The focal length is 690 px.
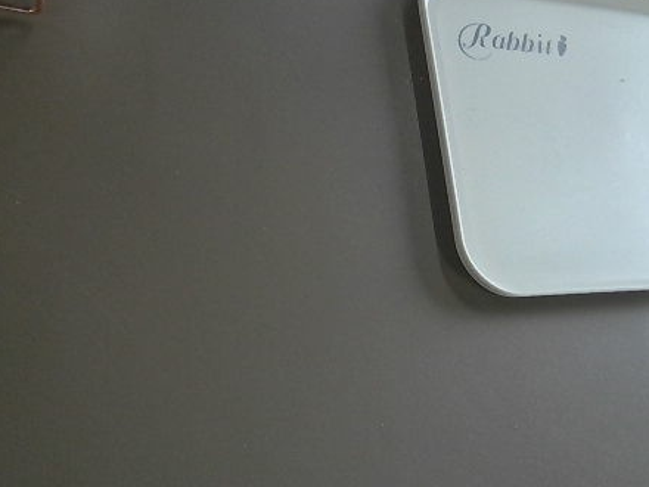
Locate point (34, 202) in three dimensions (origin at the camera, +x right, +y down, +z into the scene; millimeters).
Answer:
(-134, -19, 328)

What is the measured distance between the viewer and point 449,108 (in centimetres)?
41.7

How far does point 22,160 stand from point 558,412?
0.31 m

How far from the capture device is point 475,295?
385 mm

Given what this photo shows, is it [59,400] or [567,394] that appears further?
[567,394]

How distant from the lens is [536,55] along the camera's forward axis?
1.485ft

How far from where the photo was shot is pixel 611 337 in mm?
405

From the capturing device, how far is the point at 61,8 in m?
0.36

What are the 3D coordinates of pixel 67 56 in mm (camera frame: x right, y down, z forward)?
(-129, -94, 354)

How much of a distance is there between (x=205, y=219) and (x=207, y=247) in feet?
0.05

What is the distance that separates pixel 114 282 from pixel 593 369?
271 mm

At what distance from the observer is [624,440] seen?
387 millimetres

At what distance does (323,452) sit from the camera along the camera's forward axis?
13.11 inches

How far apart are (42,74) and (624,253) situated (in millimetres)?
350

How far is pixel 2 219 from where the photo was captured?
32.2 cm

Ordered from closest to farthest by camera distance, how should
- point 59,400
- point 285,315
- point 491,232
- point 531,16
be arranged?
point 59,400, point 285,315, point 491,232, point 531,16

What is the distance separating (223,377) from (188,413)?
23 millimetres

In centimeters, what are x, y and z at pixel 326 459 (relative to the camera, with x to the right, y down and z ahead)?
(0.1, 10.4, 33.2)

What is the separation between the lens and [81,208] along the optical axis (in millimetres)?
334

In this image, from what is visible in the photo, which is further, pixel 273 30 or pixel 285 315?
pixel 273 30

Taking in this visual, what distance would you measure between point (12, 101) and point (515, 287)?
0.28 meters

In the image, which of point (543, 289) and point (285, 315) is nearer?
point (285, 315)

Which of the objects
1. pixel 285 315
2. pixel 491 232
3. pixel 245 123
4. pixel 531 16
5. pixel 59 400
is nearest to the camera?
pixel 59 400
